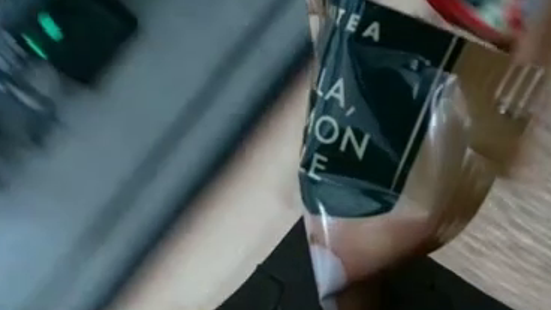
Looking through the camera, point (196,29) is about 99.5 in away.
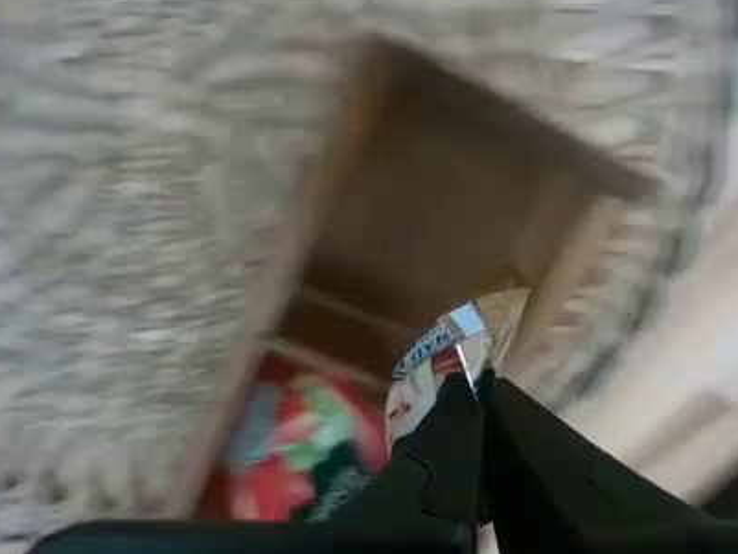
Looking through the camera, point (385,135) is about 7.5 in away.
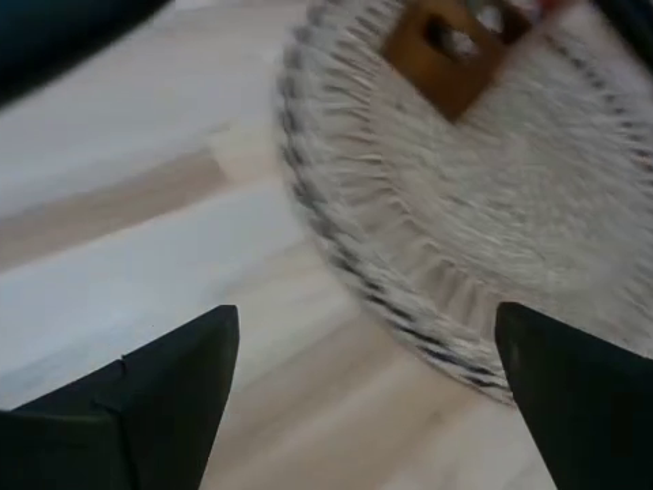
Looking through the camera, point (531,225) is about 12.3 in away.
